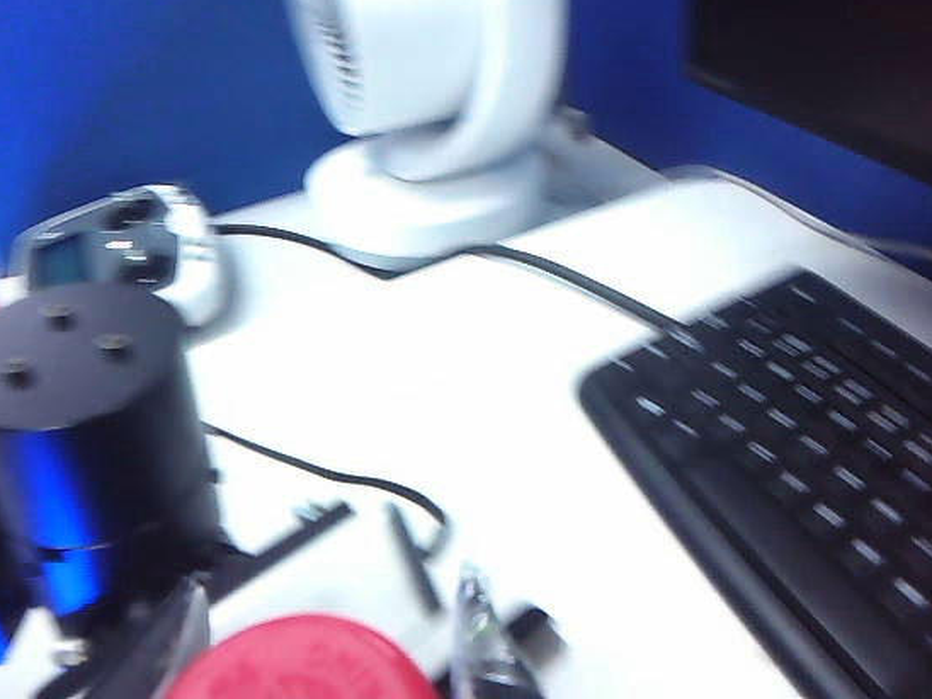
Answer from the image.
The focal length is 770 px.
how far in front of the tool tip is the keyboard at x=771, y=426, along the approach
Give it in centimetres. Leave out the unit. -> 21
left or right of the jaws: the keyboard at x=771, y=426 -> right
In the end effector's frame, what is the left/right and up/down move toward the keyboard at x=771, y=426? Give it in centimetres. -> right by 17, down by 16
